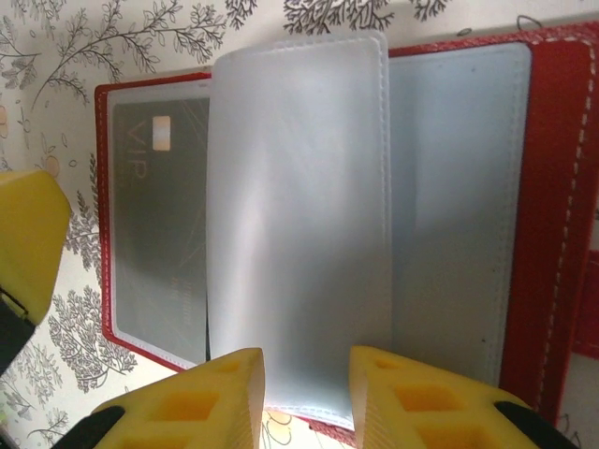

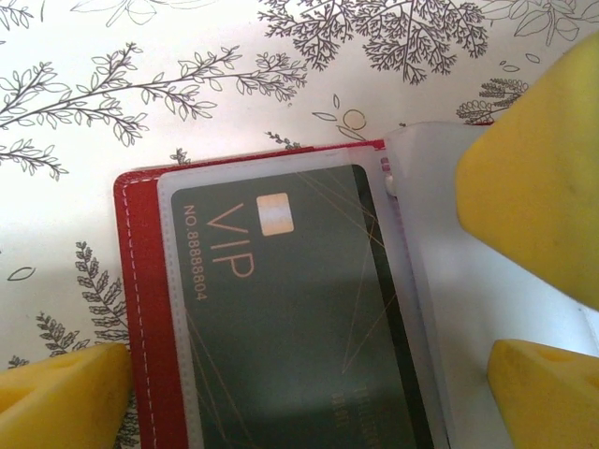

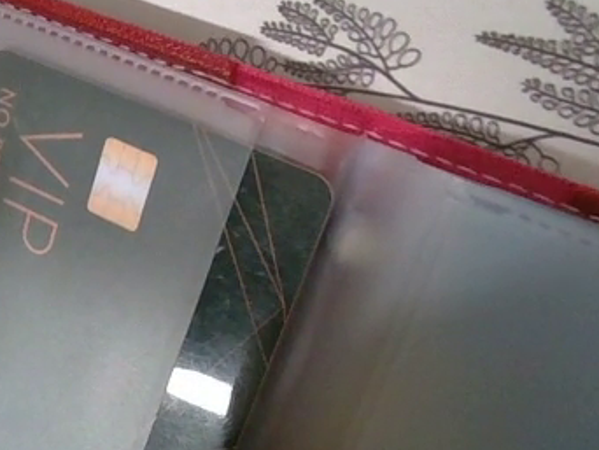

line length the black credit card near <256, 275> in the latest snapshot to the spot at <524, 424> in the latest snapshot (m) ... 0.037
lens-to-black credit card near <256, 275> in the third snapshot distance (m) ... 0.090
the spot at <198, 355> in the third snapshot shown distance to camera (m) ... 0.094
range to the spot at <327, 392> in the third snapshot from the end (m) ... 0.097
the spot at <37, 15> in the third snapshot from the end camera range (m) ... 0.169
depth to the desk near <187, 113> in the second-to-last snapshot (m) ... 0.113
